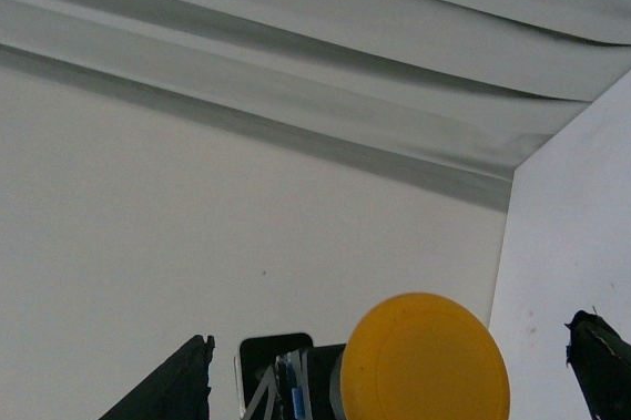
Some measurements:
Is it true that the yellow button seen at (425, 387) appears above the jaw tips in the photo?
no
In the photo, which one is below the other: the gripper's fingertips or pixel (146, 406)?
pixel (146, 406)
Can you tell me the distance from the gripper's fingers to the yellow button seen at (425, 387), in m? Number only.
0.022
